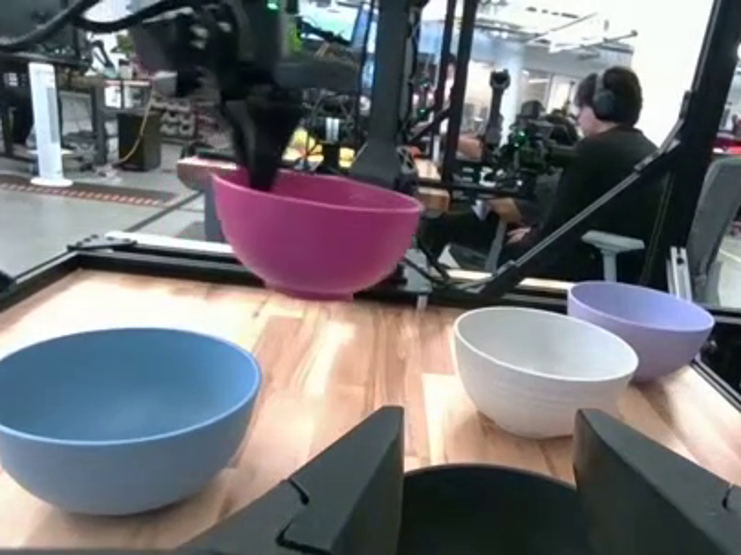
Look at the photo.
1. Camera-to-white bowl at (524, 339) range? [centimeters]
55.5 centimeters
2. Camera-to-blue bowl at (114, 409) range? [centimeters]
39.0 centimeters
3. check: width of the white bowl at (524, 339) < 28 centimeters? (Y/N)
Y
